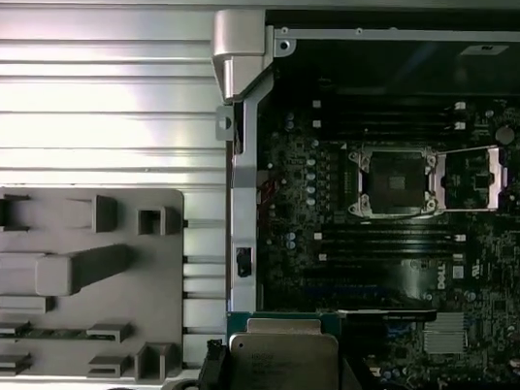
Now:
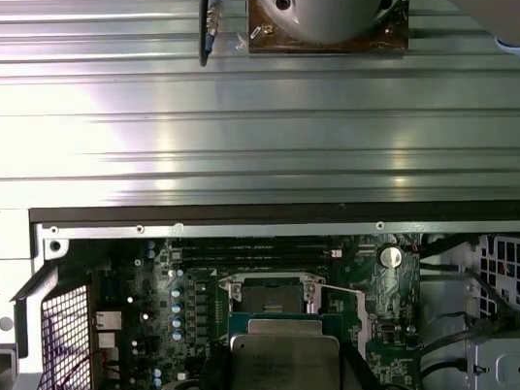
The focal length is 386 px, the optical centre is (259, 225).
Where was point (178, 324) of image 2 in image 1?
[312, 190]
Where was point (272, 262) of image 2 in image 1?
[397, 137]
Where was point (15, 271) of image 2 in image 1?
[246, 66]
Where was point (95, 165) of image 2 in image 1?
hidden
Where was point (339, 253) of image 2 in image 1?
[462, 125]
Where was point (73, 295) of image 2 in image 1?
hidden
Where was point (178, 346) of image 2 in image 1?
[309, 214]
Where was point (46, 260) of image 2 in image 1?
[274, 58]
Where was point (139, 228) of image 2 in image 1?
[359, 31]
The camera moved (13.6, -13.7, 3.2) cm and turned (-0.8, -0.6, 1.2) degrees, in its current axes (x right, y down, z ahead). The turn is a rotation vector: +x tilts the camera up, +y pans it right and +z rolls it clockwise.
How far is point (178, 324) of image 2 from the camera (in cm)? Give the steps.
In image 1: (312, 190)
Lens distortion: small
Corrected for the turn = (312, 190) rotated by (0.8, 0.6, -1.2) degrees = (315, 183)
Disparity in y = 183 - 324 = -141 px
Pixels from centre = 183 - 225 = -42 px
Depth = (focal length * move down - pixels from centre * move ahead) / disparity = (386 * (-13.7) - (-42) * 3.2) / (-141) = (-5288.2 - (-134.4)) / (-141) = -5153.8 / (-141) = 36.6 cm
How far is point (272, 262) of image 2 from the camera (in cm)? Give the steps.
In image 1: (397, 137)
Lens distortion: small
Corrected for the turn = (397, 137) rotated by (0.8, 0.6, -1.2) degrees = (400, 128)
Disparity in y = 128 - 262 = -134 px
Pixels from centre = 128 - 225 = -97 px
Depth = (focal length * move down - pixels from centre * move ahead) / disparity = (386 * (-13.7) - (-97) * 3.2) / (-134) = (-5288.2 - (-310.4)) / (-134) = -4977.8 / (-134) = 37.1 cm
